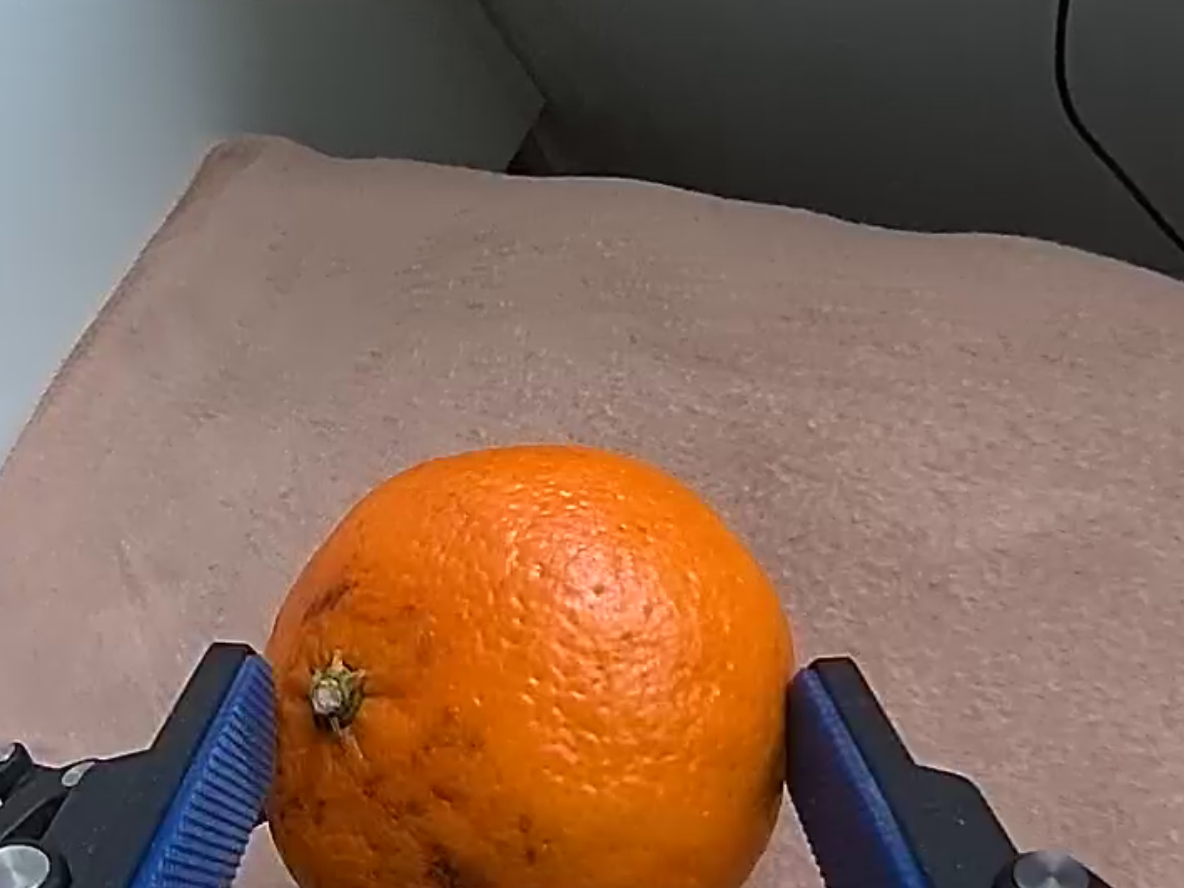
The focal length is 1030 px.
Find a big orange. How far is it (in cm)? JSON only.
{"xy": [535, 663], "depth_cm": 10.1}
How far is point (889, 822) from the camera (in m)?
0.081
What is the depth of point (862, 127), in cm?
37.4
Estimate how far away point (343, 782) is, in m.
0.105
